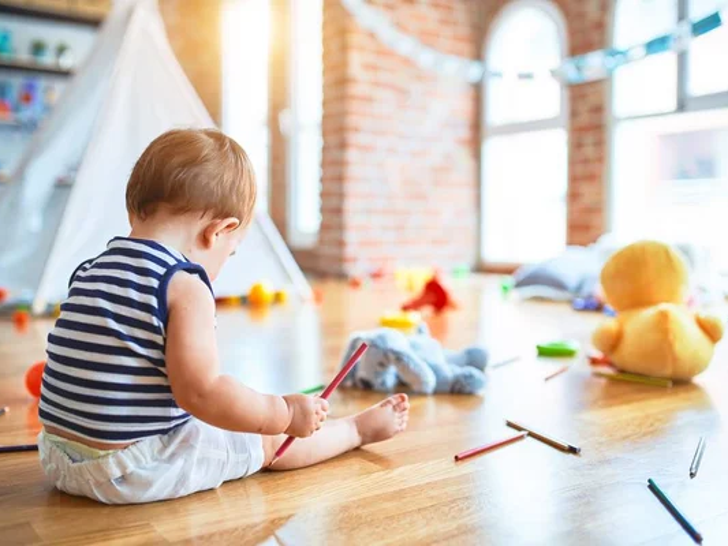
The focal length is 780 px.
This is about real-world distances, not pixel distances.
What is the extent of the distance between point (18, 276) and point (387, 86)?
2101mm

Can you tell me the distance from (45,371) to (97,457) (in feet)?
0.39

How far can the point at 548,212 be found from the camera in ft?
12.8

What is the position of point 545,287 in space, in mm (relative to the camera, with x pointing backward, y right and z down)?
(-3008, 705, 56)

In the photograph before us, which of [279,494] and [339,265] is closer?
[279,494]

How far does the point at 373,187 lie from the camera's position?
3984 mm

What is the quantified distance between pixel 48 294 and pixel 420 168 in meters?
2.28

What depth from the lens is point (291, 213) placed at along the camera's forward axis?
4677 mm

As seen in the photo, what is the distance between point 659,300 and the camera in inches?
58.7

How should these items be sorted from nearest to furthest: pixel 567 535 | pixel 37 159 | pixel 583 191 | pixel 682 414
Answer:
pixel 567 535 < pixel 682 414 < pixel 37 159 < pixel 583 191

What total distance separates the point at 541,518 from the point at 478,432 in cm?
34

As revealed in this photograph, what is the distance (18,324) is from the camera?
223 cm

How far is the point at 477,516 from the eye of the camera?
30.9 inches

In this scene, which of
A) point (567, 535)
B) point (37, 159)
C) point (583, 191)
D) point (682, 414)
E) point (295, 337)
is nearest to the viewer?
point (567, 535)

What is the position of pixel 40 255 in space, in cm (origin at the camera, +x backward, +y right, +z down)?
(-263, -110, -6)

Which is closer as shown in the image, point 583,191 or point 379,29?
point 379,29

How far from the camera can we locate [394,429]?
1.02 meters

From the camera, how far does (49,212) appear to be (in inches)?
110

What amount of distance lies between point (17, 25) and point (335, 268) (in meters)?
2.53

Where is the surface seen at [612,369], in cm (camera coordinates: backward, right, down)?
(-156, 50, 19)

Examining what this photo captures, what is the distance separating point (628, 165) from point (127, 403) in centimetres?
313

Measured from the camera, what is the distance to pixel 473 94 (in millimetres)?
4276

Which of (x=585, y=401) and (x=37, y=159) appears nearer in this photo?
(x=585, y=401)
